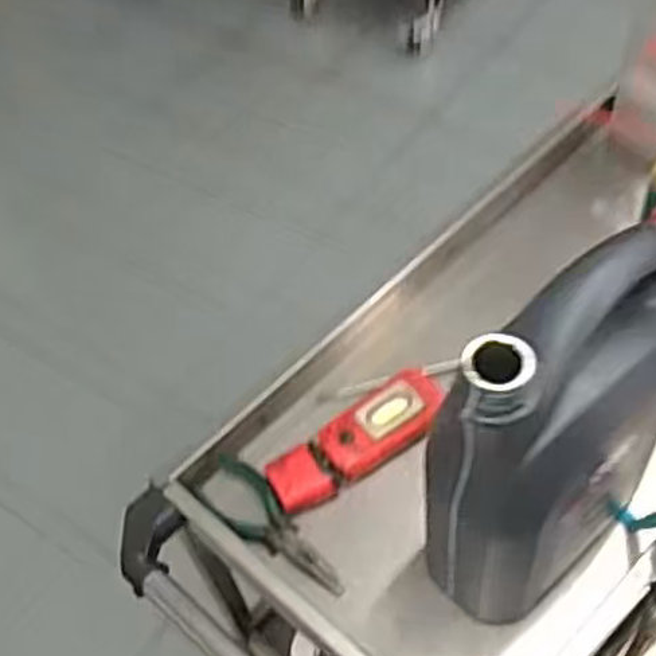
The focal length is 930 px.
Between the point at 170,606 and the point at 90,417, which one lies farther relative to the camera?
the point at 90,417

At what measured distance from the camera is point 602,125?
38.75 inches

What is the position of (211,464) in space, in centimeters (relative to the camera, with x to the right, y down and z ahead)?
(-10.3, 12.2, 81.7)

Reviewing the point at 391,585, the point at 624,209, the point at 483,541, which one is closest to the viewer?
the point at 483,541

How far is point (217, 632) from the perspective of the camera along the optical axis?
677 millimetres

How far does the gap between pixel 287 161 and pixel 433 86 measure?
414 millimetres

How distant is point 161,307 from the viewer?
2.155 metres

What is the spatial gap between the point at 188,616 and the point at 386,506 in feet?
0.625

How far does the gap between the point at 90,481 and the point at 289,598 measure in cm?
143.1

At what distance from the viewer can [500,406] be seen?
503mm

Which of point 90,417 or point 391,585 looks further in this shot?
point 90,417

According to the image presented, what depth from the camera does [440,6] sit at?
2376 mm

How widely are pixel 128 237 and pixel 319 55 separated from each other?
0.689 metres

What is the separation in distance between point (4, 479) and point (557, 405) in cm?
170.4

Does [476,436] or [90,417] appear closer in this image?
[476,436]

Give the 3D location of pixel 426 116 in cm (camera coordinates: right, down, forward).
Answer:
(24.8, -52.1, 238.5)

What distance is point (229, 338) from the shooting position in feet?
6.787

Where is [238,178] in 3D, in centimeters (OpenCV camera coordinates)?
(-22.0, -36.5, 236.5)

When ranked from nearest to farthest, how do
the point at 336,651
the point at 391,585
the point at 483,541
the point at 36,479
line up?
the point at 483,541, the point at 336,651, the point at 391,585, the point at 36,479

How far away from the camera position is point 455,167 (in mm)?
2418

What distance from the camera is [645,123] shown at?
951 mm

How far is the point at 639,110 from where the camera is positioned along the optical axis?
3.101ft

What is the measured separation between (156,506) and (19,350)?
1.495 meters
